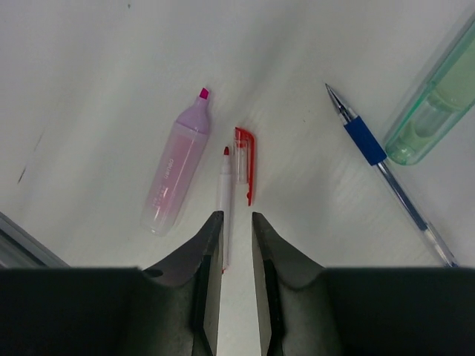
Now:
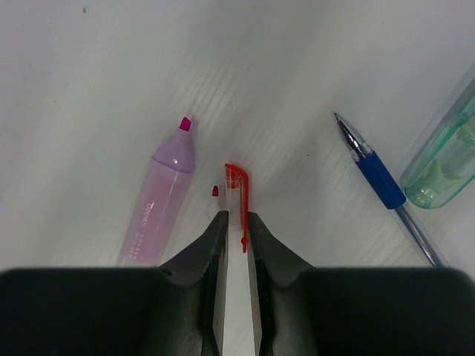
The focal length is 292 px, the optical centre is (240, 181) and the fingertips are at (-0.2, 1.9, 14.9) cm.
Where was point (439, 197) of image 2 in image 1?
[414, 155]
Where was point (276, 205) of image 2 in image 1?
[277, 162]
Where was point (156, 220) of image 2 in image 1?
[177, 173]
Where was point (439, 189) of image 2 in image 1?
[415, 148]
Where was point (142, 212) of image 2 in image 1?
[165, 167]
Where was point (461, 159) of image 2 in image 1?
[433, 121]
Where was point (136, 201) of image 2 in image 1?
[161, 158]
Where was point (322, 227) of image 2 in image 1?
[315, 182]
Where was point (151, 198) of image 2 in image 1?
[173, 155]
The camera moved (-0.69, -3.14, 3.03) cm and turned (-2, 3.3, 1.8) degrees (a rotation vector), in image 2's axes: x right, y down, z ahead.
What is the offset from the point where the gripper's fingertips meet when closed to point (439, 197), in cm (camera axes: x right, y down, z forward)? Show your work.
Match in image 1: (414, 155)
Lens distortion: small
Corrected for the turn = (414, 155) rotated by (2, -3.3, -1.8) degrees = (392, 141)
Parallax in y = 141 - 197 = -56 px
Pixels from centre = 141 - 181 = -40 px
Depth = (focal length * move down - pixels from centre * move ahead) / parallax = (292 * (-3.14) - (-40) * 3.03) / (-56) = (-916.88 - (-121.2)) / (-56) = -795.68 / (-56) = 14.2 cm
Right of the camera = (x - centre x) * depth / focal length = (439 - 240) * 14.2 / 292 = 9.7 cm
Down from the camera = (y - centre y) * depth / focal length = (197 - 181) * 14.2 / 292 = 0.8 cm
From the fingertips = (right, down, depth) - fingertips = (9.7, 0.8, 14.2) - (-0.2, 1.9, 14.9) = (9.9, -1.1, -0.7) cm
If I closed now, would that point be between the fingertips? no
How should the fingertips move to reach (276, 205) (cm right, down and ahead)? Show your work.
Match in image 1: (277, 162)
Lens distortion: small
Corrected for the turn = (277, 162) rotated by (2, -3.3, -1.8) degrees = (259, 151)
Parallax in y = 151 - 205 = -54 px
Pixels from centre = 151 - 181 = -30 px
Depth = (focal length * move down - pixels from centre * move ahead) / parallax = (292 * (-3.14) - (-30) * 3.03) / (-54) = (-916.88 - (-90.9)) / (-54) = -825.98 / (-54) = 15.3 cm
Right of the camera = (x - centre x) * depth / focal length = (276 - 240) * 15.3 / 292 = 1.9 cm
Down from the camera = (y - centre y) * depth / focal length = (205 - 181) * 15.3 / 292 = 1.3 cm
From the fingertips = (right, down, depth) - fingertips = (1.9, 1.3, 15.3) - (-0.2, 1.9, 14.9) = (2.1, -0.6, 0.4) cm
If I closed now, would that point be between the fingertips? maybe
